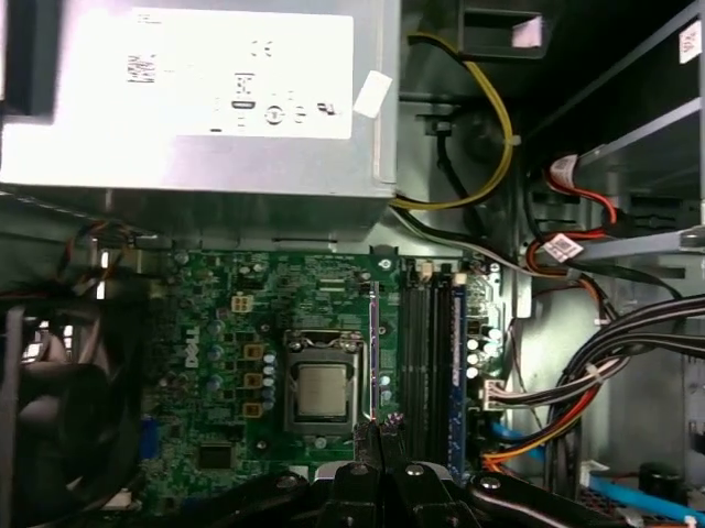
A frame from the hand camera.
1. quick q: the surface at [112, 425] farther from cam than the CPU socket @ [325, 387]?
no
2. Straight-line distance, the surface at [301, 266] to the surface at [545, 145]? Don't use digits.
one hundred seventy-three millimetres
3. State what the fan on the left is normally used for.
Cooling the computer
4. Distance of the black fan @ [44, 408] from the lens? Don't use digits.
one hundred fifty-four millimetres
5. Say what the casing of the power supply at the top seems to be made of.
Metal
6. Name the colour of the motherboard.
The motherboard is green.
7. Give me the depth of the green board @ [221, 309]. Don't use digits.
two hundred seventy-six millimetres
